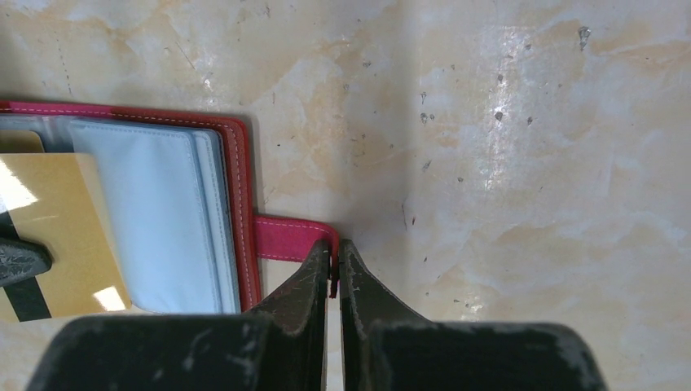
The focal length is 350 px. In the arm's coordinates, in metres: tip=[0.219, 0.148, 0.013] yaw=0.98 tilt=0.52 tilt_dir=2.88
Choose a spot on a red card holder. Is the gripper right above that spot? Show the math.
Red card holder: at (275, 238)
Where the gripper would land: (337, 243)
Error right in the image ≈ -0.026 m
Error up in the image ≈ 0.002 m
Image right, in the arm's axes = (cos(yaw), sin(yaw)) = (cos(0.98), sin(0.98)) = (0.557, 0.830)
Image up, in the arm's axes = (-sin(yaw), cos(yaw)) = (-0.830, 0.557)
Move = error right × image right + error up × image up = -0.026 × (0.557, 0.830) + 0.002 × (-0.830, 0.557) = (-0.016, -0.020) m
Goal = tip + move = (0.219, 0.148) + (-0.016, -0.020) = (0.203, 0.128) m
Length of the move = √((-0.016)² + (-0.020)²) = 0.026 m
Lined up (within 0.02 m)? 0.026 ≥ 0.02, so no
